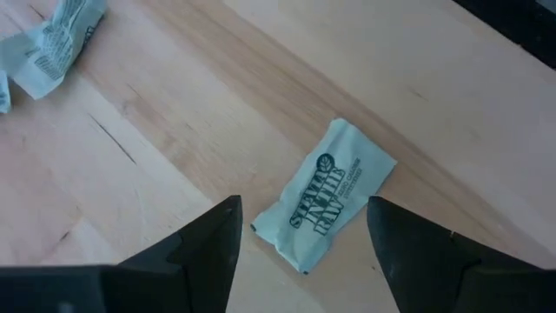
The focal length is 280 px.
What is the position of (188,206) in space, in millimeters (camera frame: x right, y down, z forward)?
(-41, 21, 126)

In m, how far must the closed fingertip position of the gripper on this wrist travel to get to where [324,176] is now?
0.017

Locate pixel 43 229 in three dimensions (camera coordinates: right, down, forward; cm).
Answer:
(-11.1, 3.3, 13.1)

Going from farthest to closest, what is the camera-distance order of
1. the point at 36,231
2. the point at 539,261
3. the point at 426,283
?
the point at 36,231 > the point at 539,261 > the point at 426,283

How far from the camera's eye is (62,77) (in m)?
0.136

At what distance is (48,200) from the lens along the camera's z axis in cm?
13.2

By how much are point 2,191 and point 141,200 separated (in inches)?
2.81

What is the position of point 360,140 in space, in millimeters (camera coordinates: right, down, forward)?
(34, -8, 120)

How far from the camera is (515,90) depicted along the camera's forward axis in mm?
119

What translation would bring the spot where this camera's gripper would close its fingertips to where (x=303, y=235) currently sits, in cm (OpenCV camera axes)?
(0.0, 1.3, 0.8)

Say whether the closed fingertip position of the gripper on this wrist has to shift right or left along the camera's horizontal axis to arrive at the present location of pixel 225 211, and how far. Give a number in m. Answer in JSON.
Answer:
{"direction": "left", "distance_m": 0.028}

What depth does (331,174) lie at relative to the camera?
11.9cm

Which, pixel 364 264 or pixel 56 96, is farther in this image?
pixel 56 96

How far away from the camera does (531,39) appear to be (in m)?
0.121

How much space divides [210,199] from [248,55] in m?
0.069

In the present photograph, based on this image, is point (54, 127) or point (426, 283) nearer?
point (426, 283)

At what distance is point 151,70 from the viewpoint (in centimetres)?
13.6

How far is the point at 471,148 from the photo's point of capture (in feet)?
0.387

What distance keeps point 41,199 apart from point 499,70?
0.218 m

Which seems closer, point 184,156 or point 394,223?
point 394,223

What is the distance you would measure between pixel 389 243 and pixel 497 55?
0.327 feet

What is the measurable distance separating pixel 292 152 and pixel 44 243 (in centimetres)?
12.3

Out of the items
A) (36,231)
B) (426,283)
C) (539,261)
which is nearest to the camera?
(426,283)

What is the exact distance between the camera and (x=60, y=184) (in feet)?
0.436

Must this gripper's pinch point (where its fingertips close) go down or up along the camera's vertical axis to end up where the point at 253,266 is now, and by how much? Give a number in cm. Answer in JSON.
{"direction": "down", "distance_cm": 2.7}

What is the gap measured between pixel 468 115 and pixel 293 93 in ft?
0.250

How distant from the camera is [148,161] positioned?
0.428 feet
